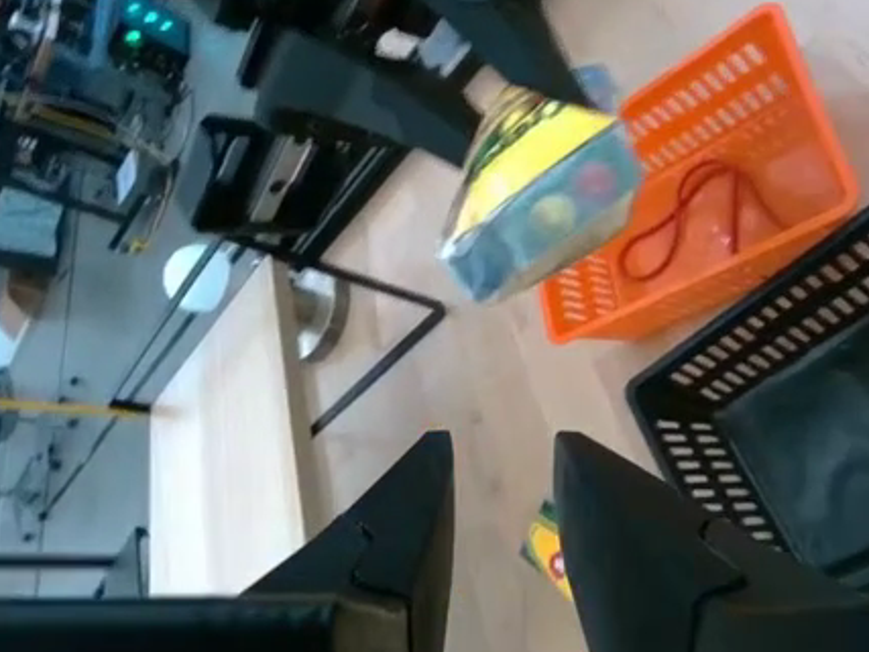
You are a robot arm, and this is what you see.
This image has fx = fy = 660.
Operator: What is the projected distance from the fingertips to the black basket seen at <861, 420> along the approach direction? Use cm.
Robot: About 15.2 cm.
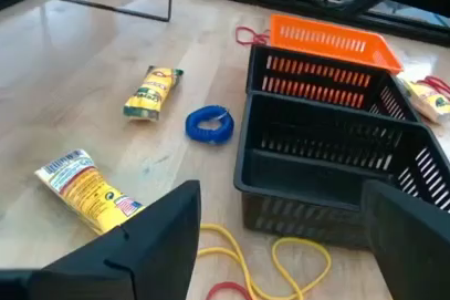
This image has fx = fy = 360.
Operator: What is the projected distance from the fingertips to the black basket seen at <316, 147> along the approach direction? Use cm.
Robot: About 19.0 cm.
